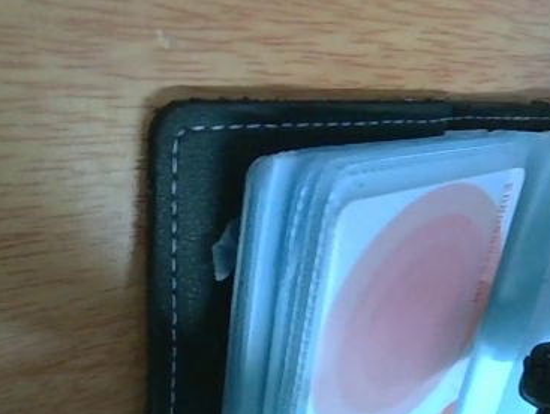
(1) I'd like the distance from the camera to the spot at <165, 108>. (in mm)
Solution: Approx. 80 mm
(2) What's the depth of the spot at <496, 113> in this frame (mm)?
Solution: Approx. 118 mm
(3) Can you see whether the spot at <375, 270> or the spot at <83, 12> is farther from the camera?
Solution: The spot at <375, 270>
(4) I'd like to know which is nearer the camera: the spot at <388, 87> or the spot at <260, 170>.
Solution: The spot at <260, 170>
(5) Depth of the spot at <251, 83> from the viewer (mm)?
Solution: Approx. 87 mm
